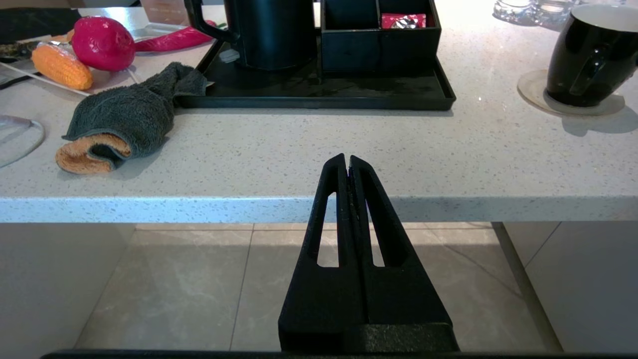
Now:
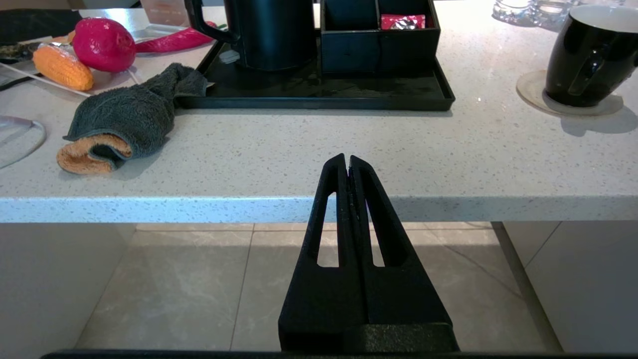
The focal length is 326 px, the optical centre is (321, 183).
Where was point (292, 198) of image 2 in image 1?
[292, 198]
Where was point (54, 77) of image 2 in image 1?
[53, 76]
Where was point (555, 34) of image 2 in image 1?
[556, 33]
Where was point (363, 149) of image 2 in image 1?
[363, 149]
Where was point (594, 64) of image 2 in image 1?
[596, 63]
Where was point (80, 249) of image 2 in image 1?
[80, 248]
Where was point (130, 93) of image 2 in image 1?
[129, 92]
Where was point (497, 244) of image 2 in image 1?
[497, 244]
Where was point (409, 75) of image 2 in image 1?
[409, 74]
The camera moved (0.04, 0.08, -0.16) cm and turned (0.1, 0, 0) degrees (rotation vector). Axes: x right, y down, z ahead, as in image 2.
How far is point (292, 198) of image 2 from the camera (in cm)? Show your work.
Match in image 1: (292, 198)
Lens distortion: small
Corrected for the turn = (292, 198) rotated by (-0.1, 0, 0) degrees = (292, 199)
Shift in y = 199 - 198 = 1 px, too small to triangulate
Estimated depth ≈ 32.2 cm
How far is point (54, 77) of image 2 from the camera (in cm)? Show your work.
Match in image 1: (53, 76)
Lens distortion: small
Corrected for the turn = (53, 76) rotated by (-0.1, 0, 0) degrees = (53, 77)
Shift in x = 53 - 54 = -1 px, too small to triangulate
Estimated depth ≈ 46.5 cm
